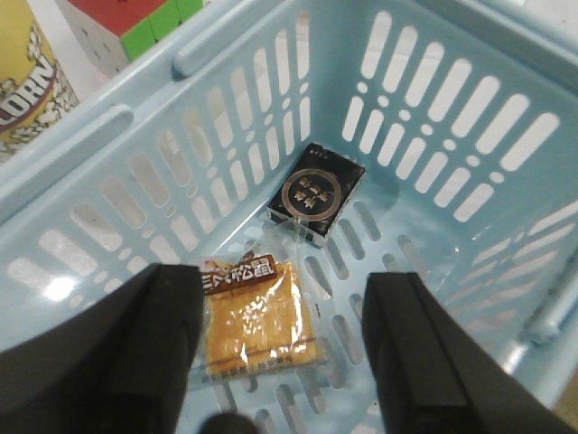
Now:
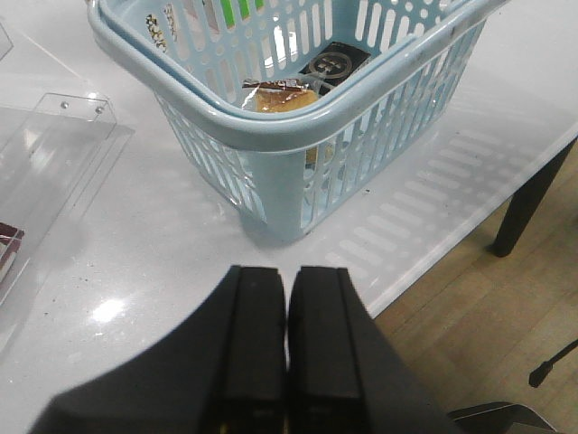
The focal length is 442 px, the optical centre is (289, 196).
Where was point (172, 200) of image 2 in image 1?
out of view
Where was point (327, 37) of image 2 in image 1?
[303, 138]
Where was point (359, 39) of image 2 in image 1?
[348, 139]
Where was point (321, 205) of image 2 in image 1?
out of view
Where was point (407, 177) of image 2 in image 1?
hidden
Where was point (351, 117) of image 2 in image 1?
out of view
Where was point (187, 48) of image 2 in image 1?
[91, 259]
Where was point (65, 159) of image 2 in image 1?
out of view
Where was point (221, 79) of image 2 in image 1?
[155, 258]
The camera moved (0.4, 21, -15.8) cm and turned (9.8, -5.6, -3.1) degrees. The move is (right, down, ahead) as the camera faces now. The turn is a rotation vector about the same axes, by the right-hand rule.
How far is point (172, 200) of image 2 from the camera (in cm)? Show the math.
Match in image 1: out of view, so can't triangulate
Depth ≈ 44.9 cm
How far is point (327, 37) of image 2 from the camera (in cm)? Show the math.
Match in image 1: (303, 138)
Lens distortion: small
Corrected for the turn = (303, 138) rotated by (-9.8, 5.6, 3.1) degrees = (347, 216)
Parallax in y = 216 - 37 = 179 px
Pixels from centre = 216 - 196 = 20 px
Depth = (focal length * move down - pixels from centre * move ahead) / parallax = (442 * 21 - 20 * (-15.8)) / 179 = (9282 - (-316)) / 179 = 9598 / 179 = 53.6 cm
